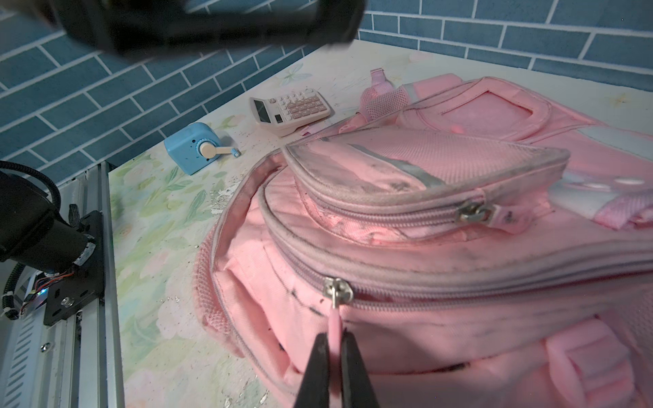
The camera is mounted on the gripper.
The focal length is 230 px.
distance from camera to the bag at column 459, row 165 (m): 0.119
distance from camera to the point at column 148, row 72 (m): 0.535
distance from camera to the point at column 335, row 187 (m): 0.115
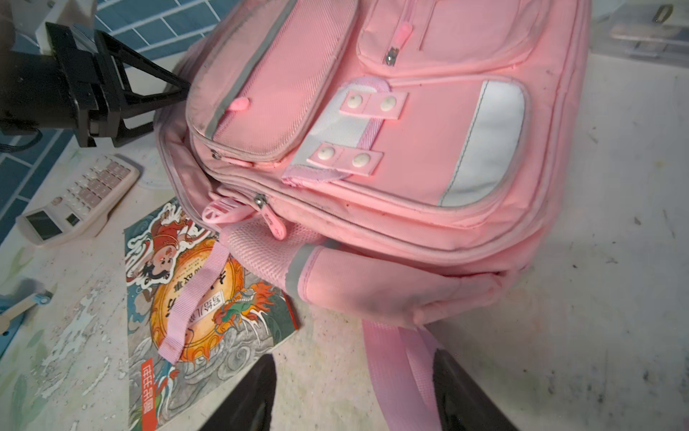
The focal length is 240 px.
distance from camera to the calculator at column 78, row 201 (m): 0.358
distance from camera to the colourful picture book at column 248, row 329 (m): 0.218
distance from camera to the point at column 510, row 23 (m): 0.199
